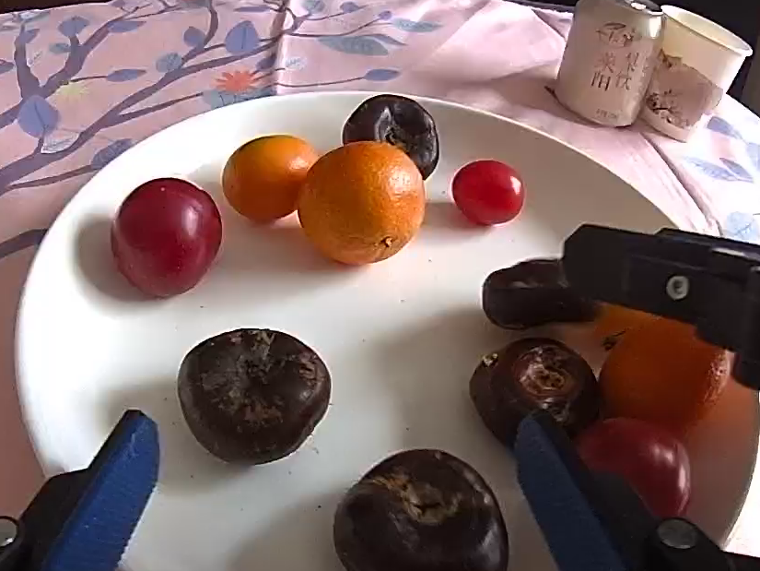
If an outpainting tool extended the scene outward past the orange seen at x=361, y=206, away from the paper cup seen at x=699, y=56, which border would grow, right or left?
left
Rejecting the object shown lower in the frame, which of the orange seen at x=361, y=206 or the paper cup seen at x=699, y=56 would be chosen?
the paper cup
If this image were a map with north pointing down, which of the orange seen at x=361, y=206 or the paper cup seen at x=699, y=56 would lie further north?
the orange
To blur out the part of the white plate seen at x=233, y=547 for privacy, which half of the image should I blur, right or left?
left
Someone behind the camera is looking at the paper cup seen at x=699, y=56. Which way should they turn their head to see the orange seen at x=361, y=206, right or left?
left
